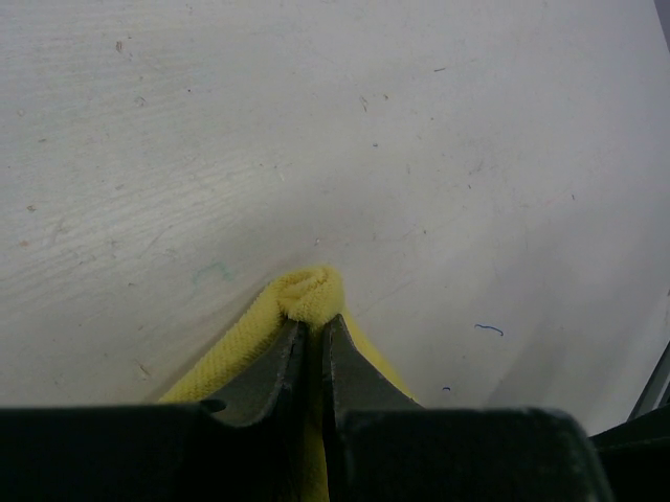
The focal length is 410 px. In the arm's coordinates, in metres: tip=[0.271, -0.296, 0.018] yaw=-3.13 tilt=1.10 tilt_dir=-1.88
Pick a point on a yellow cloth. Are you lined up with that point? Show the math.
Yellow cloth: pixel (308, 295)
Spot straight below the gripper: (304, 321)
Offset right in the image ≈ -0.006 m
Offset up in the image ≈ 0.009 m
Image right, in the arm's axes = (cos(yaw), sin(yaw)) = (cos(-3.13), sin(-3.13)) = (-1.000, -0.012)
Image up, in the arm's axes = (-sin(yaw), cos(yaw)) = (0.012, -1.000)
Move = offset right · image right + offset up · image up = -0.006 · (-1.000, -0.012) + 0.009 · (0.012, -1.000) = (0.006, -0.009) m
Goal = tip + move = (0.271, -0.296) + (0.006, -0.009) = (0.277, -0.305) m
Length of the move = √(0.006² + (-0.009)²) = 0.011 m
Lined up (within 0.02 m)? 0.011 < 0.02, so yes
